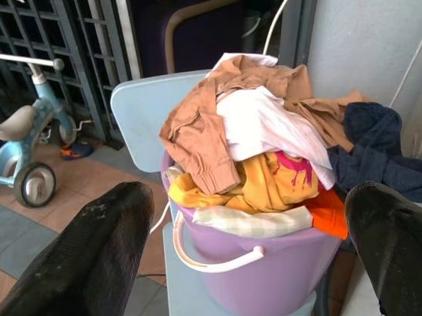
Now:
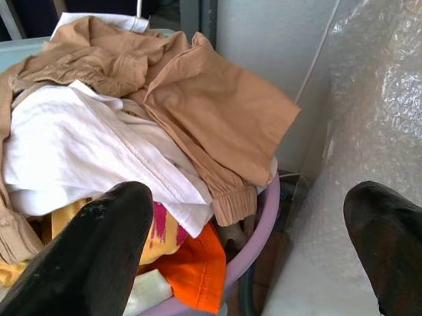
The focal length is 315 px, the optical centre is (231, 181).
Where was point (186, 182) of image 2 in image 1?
[325, 152]
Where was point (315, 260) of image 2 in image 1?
hidden
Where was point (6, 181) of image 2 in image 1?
[226, 137]
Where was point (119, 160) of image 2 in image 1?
[289, 131]
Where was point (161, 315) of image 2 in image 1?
[308, 233]
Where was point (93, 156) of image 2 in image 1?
[275, 127]
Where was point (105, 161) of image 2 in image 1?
[281, 131]
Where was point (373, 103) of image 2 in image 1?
out of view
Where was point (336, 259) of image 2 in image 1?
out of view
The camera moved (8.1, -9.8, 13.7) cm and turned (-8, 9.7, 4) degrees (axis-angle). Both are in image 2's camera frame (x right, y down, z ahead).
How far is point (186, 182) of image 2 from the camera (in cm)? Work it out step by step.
Same point in image 1: (325, 152)
Lens distortion: small
Without the rotation = (325, 152) rotated by (8, -9.7, -4) degrees = (267, 104)
Disparity in x = 267 - 186 = 81 px
Pixels from centre = 267 - 231 = 36 px
Depth = (focal length * move right - pixels from centre * move ahead) / disparity = (315 * 8.1 - 36 * 13.7) / 81 = (2551.5 - 493.2) / 81 = 2058.3 / 81 = 25.4 cm
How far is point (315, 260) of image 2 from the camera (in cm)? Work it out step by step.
Same point in image 1: hidden, so can't triangulate
Depth by eye: about 44.2 cm
